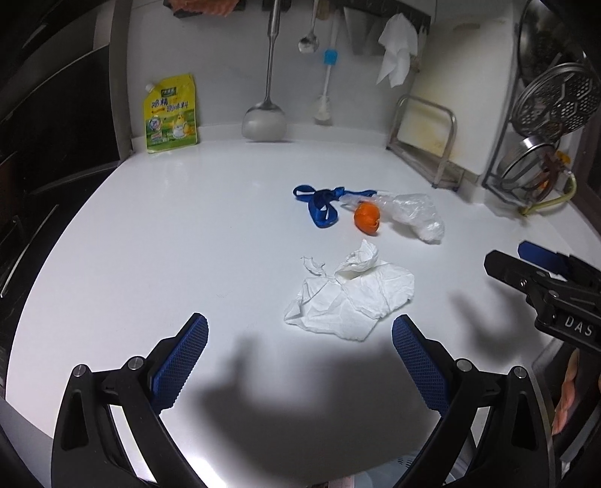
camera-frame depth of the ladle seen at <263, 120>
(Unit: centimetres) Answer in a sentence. Relative to the camera, the ladle seen at <263, 120> sits at a depth of 40.8 cm.
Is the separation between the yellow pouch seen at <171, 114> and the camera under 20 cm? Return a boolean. False
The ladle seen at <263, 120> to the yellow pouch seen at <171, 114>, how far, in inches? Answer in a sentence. The direct distance between the ladle seen at <263, 120> and the yellow pouch seen at <171, 114> works out to 8.5 in.
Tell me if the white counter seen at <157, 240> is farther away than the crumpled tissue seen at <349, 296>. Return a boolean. True
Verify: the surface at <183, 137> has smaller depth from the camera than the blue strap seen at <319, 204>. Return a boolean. False
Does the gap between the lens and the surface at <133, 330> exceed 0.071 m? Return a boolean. True
